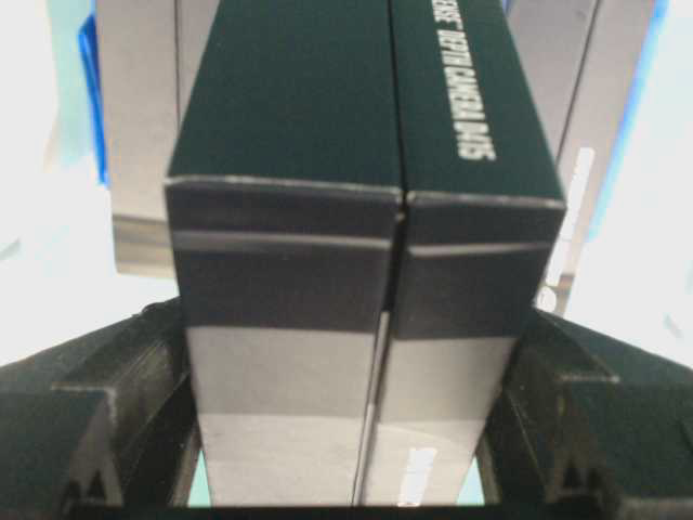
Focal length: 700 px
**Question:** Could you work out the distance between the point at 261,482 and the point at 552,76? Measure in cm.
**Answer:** roughly 19.4 centimeters

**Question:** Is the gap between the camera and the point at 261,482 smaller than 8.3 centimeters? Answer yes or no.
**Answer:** no

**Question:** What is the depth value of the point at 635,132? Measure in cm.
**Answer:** Its depth is about 36.3 centimeters.

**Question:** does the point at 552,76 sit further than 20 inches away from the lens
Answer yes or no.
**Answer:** no

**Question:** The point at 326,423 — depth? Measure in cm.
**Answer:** Looks like 12.0 centimeters.

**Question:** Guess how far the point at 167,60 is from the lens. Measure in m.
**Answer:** Roughly 0.270 meters.

